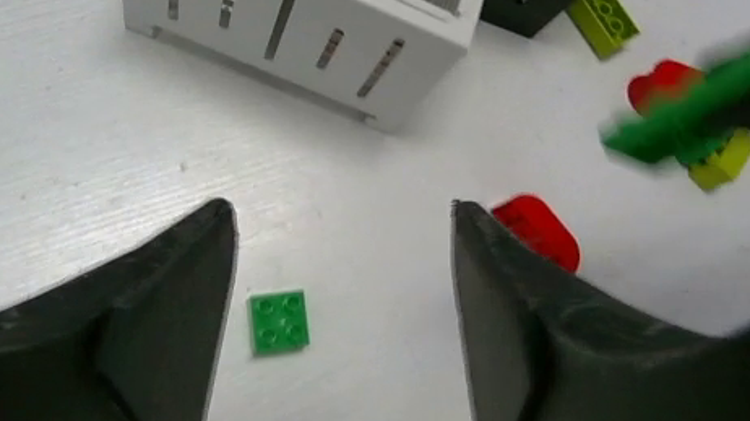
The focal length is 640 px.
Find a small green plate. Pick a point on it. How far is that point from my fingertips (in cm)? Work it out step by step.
Where the fingertips would meet: at (341, 214), depth ≈ 14.9 cm
Small green plate: at (280, 324), depth ≈ 36.4 cm
Ahead = object depth - fingertip depth = 36.4 - 14.9 = 21.5 cm
Right of the fingertips ≈ -4.3 cm
Down from the fingertips ≈ 8.7 cm
Total distance = √(ahead² + right² + down²) = √(21.5² + (-4.3)² + 8.7²) = 23.6 cm
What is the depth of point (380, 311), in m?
0.40
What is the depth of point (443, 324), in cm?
41.2
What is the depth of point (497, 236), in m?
0.12
